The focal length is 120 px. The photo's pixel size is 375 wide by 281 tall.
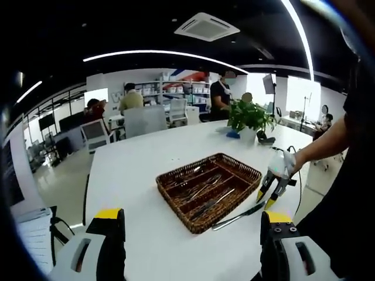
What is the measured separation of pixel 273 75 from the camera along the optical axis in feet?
11.890

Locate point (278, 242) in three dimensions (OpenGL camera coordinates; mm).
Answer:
(54, -59, -50)

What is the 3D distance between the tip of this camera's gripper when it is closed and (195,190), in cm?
33.3

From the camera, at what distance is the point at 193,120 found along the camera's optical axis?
10.262 feet

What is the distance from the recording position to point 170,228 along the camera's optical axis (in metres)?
0.305

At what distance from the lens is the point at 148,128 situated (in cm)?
117.7

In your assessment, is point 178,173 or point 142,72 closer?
point 178,173

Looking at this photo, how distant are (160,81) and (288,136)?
15.184ft

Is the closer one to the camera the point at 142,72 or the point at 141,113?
the point at 141,113

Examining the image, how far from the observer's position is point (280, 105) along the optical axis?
387.8 centimetres

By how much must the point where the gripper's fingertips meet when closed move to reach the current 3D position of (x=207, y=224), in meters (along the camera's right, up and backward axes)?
(0.035, -0.144, -0.163)

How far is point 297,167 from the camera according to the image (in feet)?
0.943

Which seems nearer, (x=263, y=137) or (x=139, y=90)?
(x=263, y=137)

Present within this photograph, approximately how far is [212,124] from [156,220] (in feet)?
3.976

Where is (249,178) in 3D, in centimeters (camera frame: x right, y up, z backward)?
(23.7, -11.8, -49.4)

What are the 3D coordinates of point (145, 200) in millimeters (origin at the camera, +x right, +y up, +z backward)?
(-180, -176, -397)

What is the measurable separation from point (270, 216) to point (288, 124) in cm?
342.4

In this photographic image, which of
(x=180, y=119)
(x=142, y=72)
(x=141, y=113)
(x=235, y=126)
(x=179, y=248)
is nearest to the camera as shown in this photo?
(x=179, y=248)

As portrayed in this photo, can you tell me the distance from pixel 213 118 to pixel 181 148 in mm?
1060

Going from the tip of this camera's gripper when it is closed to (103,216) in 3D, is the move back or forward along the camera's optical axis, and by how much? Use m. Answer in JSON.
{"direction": "back", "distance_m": 0.056}

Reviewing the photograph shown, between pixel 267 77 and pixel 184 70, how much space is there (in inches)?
161.32

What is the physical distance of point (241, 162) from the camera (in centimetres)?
52.8

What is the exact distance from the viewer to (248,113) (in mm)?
750

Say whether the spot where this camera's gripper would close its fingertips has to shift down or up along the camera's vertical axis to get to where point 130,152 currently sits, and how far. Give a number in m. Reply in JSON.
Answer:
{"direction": "up", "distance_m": 0.050}

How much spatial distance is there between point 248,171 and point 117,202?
552 mm

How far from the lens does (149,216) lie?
1.111ft

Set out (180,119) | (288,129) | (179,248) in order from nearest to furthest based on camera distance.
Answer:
(179,248) < (288,129) < (180,119)
